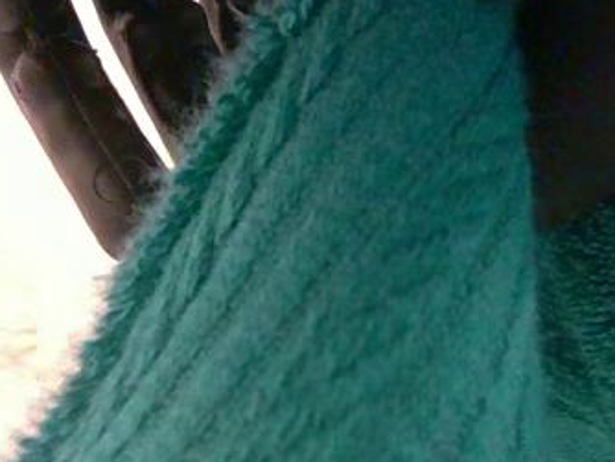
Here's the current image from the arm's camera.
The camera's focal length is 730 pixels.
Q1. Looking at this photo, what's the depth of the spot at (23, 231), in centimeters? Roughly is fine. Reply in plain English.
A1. From the lens, the spot at (23, 231) is about 67 centimeters away.

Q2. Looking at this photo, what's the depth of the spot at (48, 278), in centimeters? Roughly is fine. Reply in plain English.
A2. From the lens, the spot at (48, 278) is about 67 centimeters away.

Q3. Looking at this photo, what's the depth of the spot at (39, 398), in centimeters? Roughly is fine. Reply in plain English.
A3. From the lens, the spot at (39, 398) is about 65 centimeters away.

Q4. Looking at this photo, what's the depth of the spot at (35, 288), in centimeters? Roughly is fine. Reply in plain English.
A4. From the lens, the spot at (35, 288) is about 67 centimeters away.

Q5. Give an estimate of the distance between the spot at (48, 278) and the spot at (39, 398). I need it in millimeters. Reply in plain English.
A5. The 3D distance between the spot at (48, 278) and the spot at (39, 398) comes to 108 millimeters.

